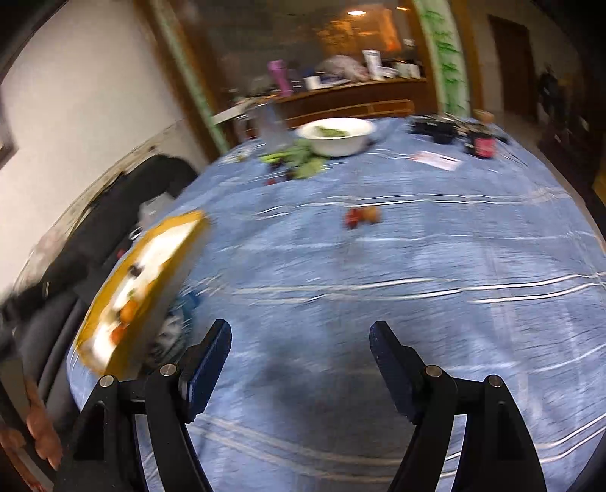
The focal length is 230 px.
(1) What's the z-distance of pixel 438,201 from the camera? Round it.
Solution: 0.26 m
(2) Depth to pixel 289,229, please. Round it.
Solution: 0.31 m
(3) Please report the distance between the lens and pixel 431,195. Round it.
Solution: 0.27 m
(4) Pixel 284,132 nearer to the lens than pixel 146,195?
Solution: Yep
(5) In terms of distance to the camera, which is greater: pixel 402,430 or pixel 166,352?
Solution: Pixel 166,352
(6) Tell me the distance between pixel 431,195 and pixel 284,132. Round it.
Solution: 0.38 m
